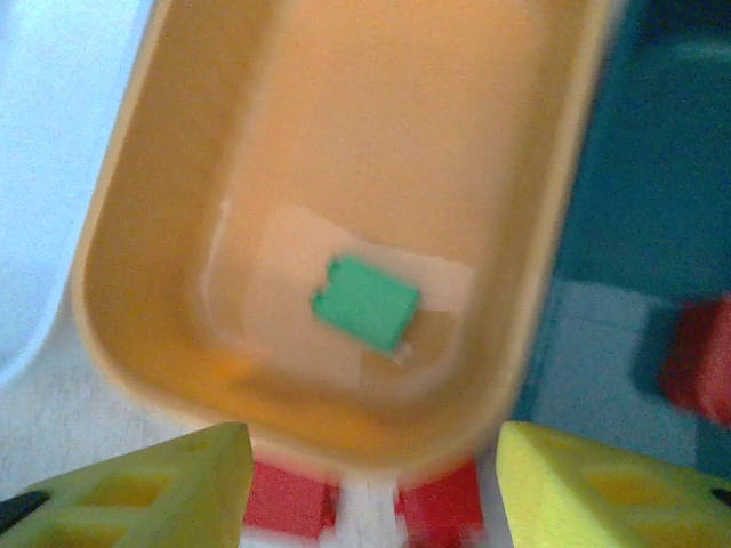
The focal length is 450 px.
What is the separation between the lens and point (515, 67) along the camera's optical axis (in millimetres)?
207

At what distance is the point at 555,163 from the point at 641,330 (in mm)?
93

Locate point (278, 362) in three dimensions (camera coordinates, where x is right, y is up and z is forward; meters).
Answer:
(-0.042, -0.039, 0.210)

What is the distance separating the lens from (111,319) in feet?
0.554

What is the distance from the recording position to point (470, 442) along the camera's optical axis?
133 mm

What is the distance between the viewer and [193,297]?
0.712 feet

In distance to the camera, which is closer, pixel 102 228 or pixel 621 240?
pixel 102 228

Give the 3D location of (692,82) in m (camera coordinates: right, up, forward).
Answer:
(0.143, 0.086, 0.195)

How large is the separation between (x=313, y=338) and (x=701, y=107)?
20.0 centimetres

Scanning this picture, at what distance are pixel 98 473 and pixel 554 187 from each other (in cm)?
13.7

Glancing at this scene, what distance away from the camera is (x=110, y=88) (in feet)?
0.810

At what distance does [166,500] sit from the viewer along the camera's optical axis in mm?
62

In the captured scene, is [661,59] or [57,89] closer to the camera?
[661,59]

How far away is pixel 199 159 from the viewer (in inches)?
8.17

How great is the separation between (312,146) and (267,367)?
11.0 cm

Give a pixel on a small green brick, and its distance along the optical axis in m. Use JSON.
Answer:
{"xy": [366, 301], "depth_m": 0.192}

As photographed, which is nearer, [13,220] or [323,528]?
[323,528]

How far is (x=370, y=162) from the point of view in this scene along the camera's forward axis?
0.217m
